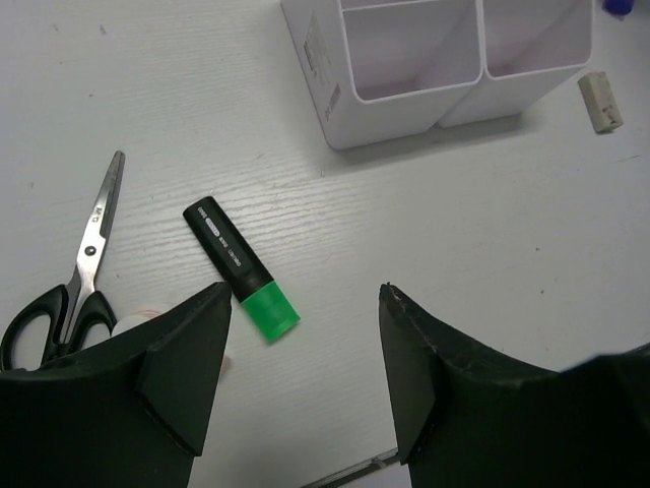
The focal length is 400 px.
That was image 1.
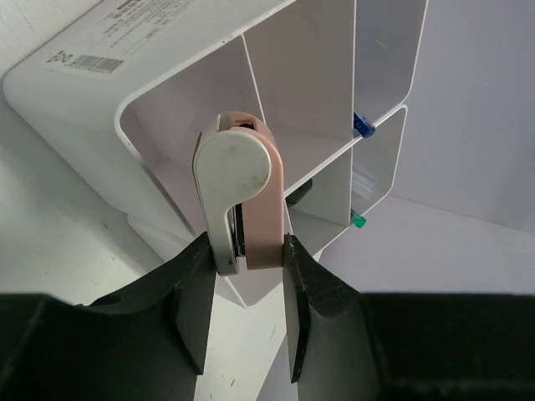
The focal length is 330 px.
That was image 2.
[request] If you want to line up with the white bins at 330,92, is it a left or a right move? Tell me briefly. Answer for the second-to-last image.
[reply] I'm going with right.
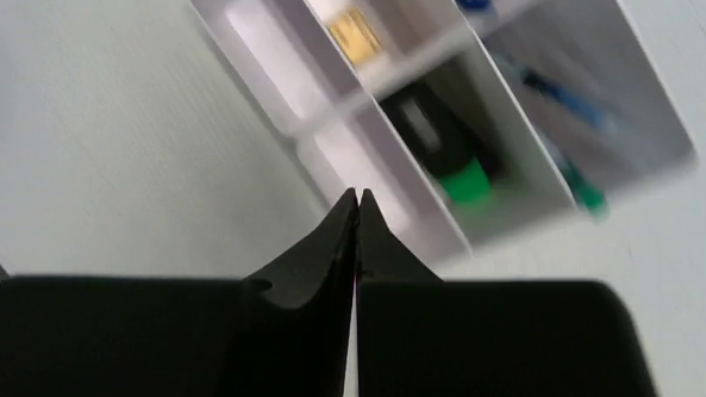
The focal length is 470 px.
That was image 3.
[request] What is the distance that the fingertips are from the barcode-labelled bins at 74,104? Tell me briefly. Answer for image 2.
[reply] My estimate: 86 mm.
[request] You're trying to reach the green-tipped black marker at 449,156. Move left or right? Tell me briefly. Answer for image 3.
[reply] Right.
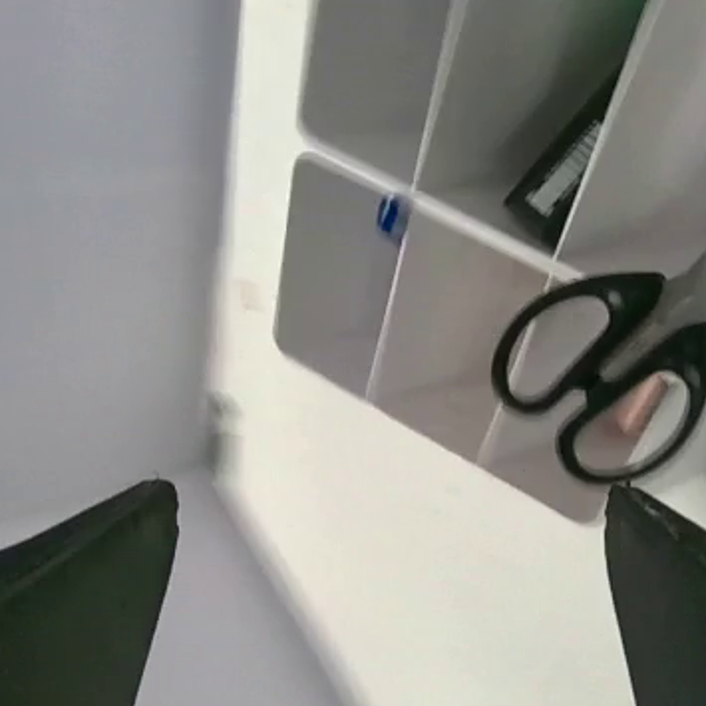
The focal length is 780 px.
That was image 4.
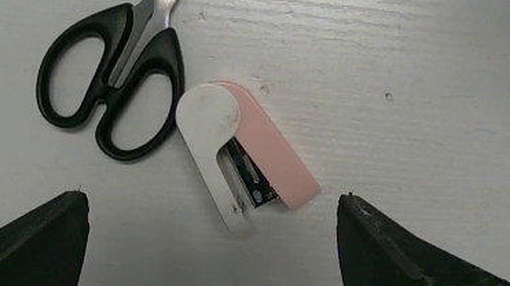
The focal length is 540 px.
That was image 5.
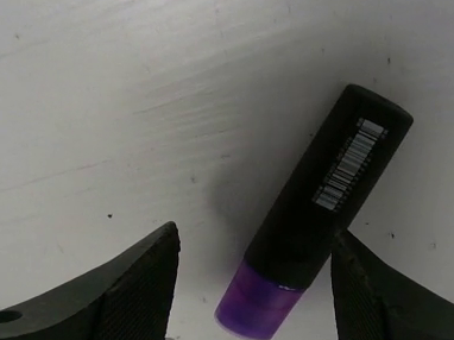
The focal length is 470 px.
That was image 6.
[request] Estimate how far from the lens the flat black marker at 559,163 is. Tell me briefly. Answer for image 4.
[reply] The flat black marker at 559,163 sits about 244 mm away.
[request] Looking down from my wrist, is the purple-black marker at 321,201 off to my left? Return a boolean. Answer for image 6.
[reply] false
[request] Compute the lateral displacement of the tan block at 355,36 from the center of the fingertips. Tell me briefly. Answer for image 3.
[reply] About 9 mm to the left.
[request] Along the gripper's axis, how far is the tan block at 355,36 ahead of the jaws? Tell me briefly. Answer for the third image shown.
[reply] 158 mm ahead.
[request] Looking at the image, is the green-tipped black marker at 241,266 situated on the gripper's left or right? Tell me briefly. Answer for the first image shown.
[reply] Looks like left.
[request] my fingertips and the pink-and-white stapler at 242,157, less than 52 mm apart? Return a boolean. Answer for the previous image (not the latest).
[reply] false
